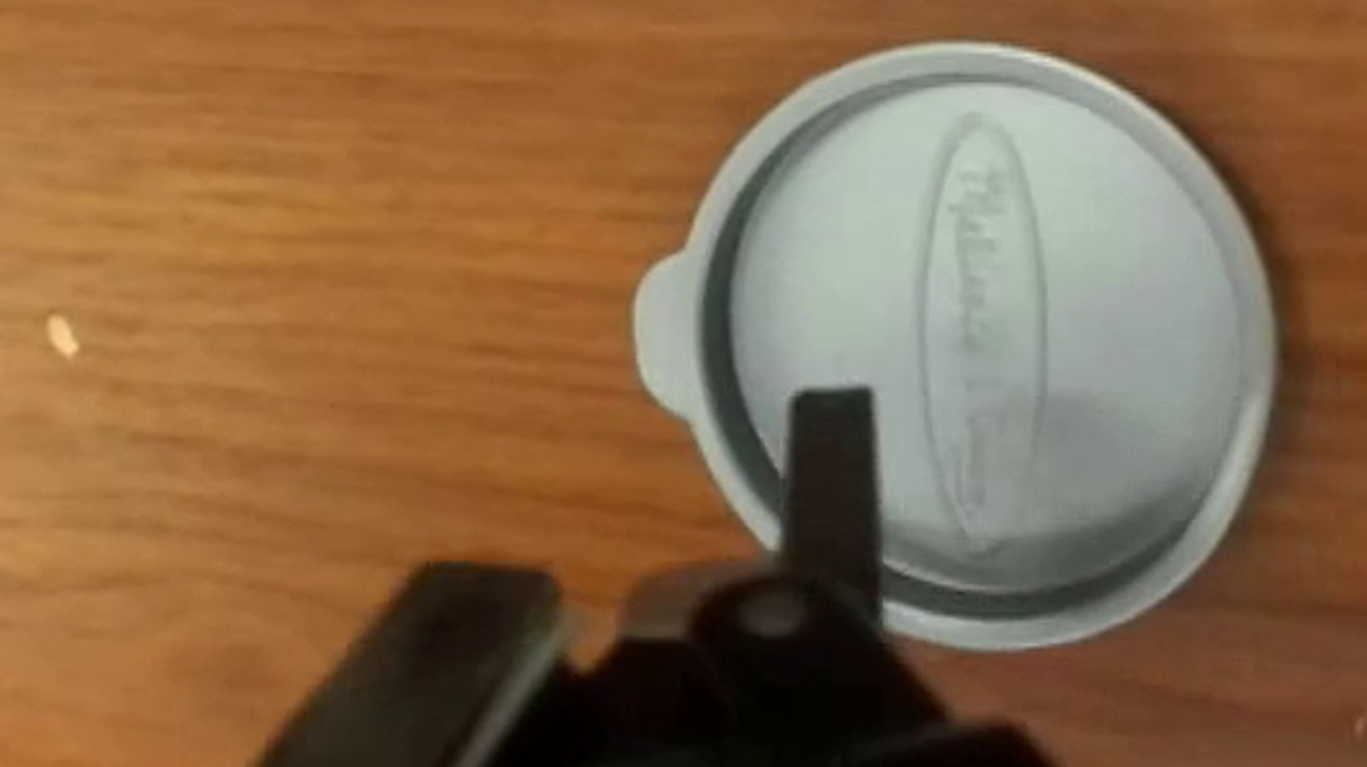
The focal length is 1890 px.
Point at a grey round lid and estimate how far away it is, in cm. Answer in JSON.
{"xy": [969, 245], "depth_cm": 20.2}
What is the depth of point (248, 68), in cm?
22.8
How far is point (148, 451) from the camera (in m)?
0.244
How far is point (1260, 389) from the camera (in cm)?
19.2
